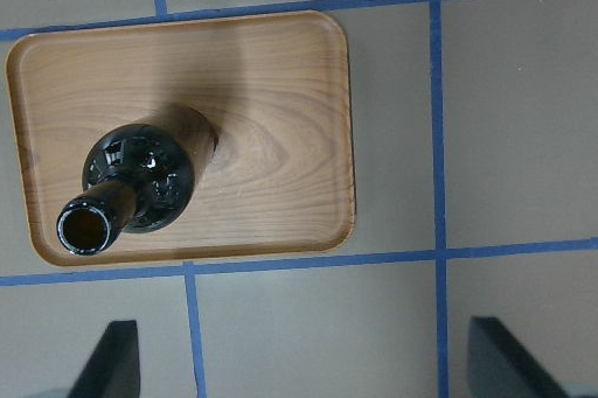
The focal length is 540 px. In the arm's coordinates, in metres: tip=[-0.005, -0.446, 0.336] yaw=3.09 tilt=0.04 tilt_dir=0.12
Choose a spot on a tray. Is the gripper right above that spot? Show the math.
Tray: pixel (266, 77)
Where the gripper would land: (288, 155)
Offset right in the picture ≈ -0.019 m
Offset up in the picture ≈ 0.073 m
Picture right, in the arm's axes = (cos(yaw), sin(yaw)) = (cos(3.09), sin(3.09)) = (-0.999, 0.052)
Picture up, in the arm's axes = (-sin(yaw), cos(yaw)) = (-0.052, -0.999)
Move = offset right × picture right + offset up × picture up = -0.019 × (-0.999, 0.052) + 0.073 × (-0.052, -0.999) = (0.015, -0.074) m
New position = tip + move = (-0.005, -0.446) + (0.015, -0.074) = (0.010, -0.520) m
Length of the move = √(0.015² + (-0.074)²) = 0.076 m
Lined up (within 0.02 m)? 0.076 ≥ 0.02, so no
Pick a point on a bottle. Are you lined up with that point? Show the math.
Bottle: pixel (144, 168)
Where the gripper would land: (288, 155)
Offset right in the picture ≈ -0.091 m
Offset up in the picture ≈ 0.019 m (measured parallel to the ground, though from here the point appears below the landing spot)
Picture right, in the arm's axes = (cos(yaw), sin(yaw)) = (cos(3.09), sin(3.09)) = (-0.999, 0.052)
Picture up, in the arm's axes = (-sin(yaw), cos(yaw)) = (-0.052, -0.999)
Move = offset right × picture right + offset up × picture up = -0.091 × (-0.999, 0.052) + 0.019 × (-0.052, -0.999) = (0.090, -0.024) m
New position = tip + move = (-0.005, -0.446) + (0.090, -0.024) = (0.085, -0.470) m
Length of the move = √(0.090² + (-0.024)²) = 0.093 m
Lined up (within 0.02 m)? 0.093 ≥ 0.02, so no
